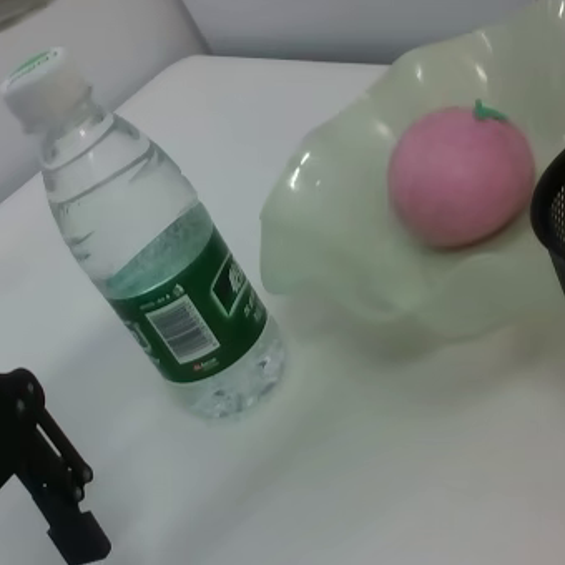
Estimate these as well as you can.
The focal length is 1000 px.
- object width the bottle (centimetres): 6
- depth of the bottle (centimetres): 42
- the bottle estimated length (centimetres): 18
